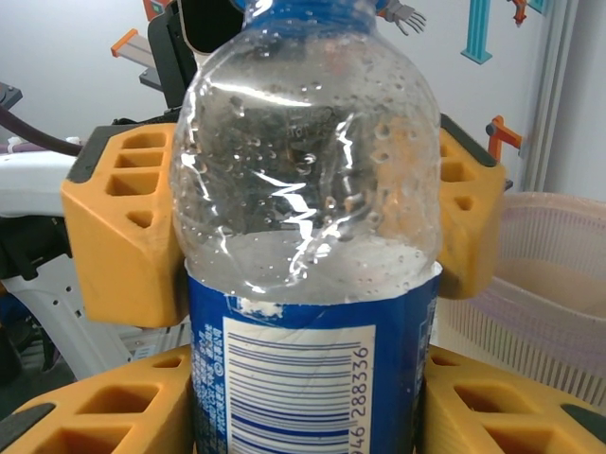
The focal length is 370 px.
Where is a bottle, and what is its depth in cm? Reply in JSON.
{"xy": [306, 167], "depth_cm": 5.9}
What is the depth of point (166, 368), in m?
0.077
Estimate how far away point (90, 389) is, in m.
0.069
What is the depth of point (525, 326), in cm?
34.6
